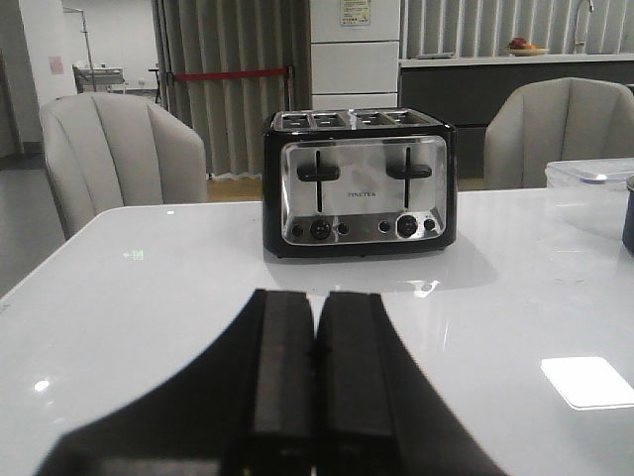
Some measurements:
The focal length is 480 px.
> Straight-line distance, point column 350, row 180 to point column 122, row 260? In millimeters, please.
About 339 mm, straight-line.
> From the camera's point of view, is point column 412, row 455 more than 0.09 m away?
No
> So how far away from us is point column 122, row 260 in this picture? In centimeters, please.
Around 68.4 cm.
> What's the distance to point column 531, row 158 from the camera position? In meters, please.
1.704 m, roughly.
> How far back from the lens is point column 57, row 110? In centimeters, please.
134.2 cm from the camera.
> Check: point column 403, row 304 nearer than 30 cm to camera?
No
